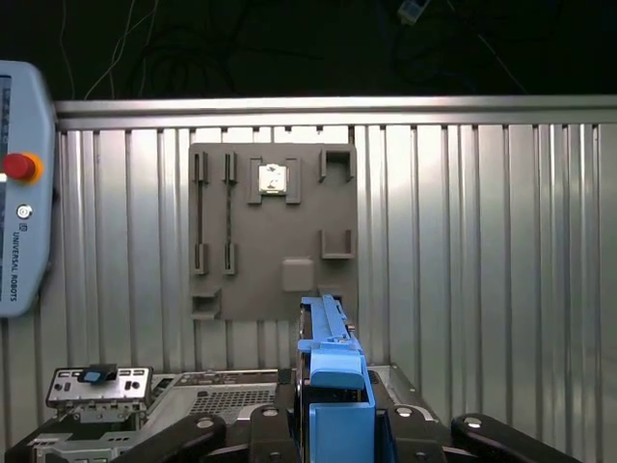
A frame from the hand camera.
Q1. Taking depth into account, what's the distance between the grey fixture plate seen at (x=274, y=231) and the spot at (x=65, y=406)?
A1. About 271 mm apart.

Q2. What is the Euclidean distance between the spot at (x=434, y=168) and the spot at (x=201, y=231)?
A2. 300 mm

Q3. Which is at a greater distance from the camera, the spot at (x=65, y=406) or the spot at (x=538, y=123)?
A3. The spot at (x=538, y=123) is further away.

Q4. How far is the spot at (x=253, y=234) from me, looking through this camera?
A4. Roughly 465 mm from the viewpoint.

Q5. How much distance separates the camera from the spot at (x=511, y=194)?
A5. Roughly 484 mm.

